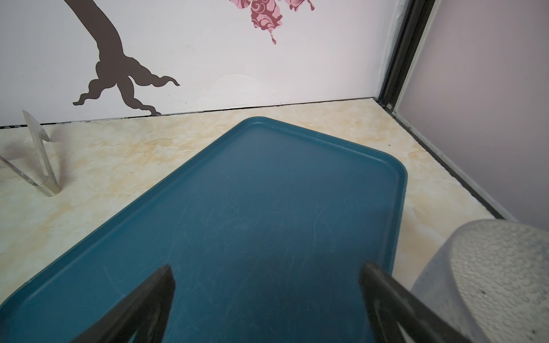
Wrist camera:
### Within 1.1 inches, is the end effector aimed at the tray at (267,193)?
no

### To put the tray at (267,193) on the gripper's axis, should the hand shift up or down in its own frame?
down

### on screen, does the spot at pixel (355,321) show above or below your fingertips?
below

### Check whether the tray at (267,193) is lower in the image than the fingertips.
no

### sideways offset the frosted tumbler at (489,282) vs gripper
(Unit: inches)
right 3.7 inches

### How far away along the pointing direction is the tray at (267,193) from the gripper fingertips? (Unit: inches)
about 5.6 inches

